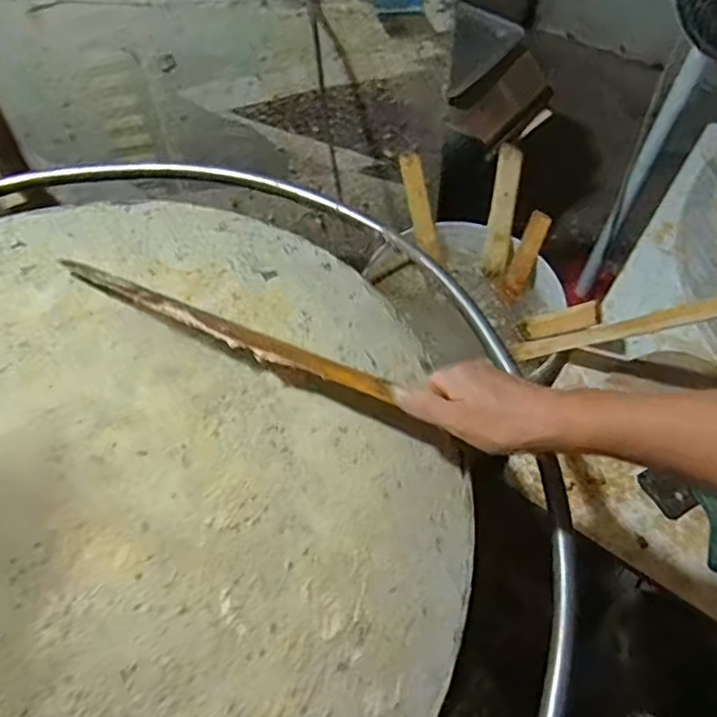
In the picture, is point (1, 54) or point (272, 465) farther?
point (1, 54)

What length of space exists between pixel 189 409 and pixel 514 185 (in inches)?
21.99

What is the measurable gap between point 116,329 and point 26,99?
0.427 meters

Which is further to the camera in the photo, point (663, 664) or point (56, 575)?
point (663, 664)

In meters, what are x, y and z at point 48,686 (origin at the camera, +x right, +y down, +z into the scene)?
(-0.209, 0.221, 0.438)

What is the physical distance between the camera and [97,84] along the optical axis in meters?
0.812

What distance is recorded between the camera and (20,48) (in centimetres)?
76.1

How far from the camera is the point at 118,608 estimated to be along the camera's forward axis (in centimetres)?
46.1

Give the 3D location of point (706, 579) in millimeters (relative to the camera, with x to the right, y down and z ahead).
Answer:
(373, 237, 648)

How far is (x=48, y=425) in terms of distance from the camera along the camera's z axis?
53.2cm

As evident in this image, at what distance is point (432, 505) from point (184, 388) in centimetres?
23.8

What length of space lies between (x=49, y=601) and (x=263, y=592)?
15.3cm

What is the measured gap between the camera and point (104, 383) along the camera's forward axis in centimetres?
55.7

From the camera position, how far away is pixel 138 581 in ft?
1.545

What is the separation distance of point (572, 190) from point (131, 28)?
1.395 metres

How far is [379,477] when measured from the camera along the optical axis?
513 millimetres

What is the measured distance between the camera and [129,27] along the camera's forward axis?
0.763m

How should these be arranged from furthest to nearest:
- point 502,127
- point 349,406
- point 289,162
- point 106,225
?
point 502,127 → point 289,162 → point 106,225 → point 349,406

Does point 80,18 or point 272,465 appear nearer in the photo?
point 272,465

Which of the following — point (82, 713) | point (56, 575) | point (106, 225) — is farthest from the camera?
point (106, 225)

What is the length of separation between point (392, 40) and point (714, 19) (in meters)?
0.465

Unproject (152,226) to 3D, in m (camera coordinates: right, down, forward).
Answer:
(-0.216, -0.140, 0.656)

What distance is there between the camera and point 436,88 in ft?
2.907
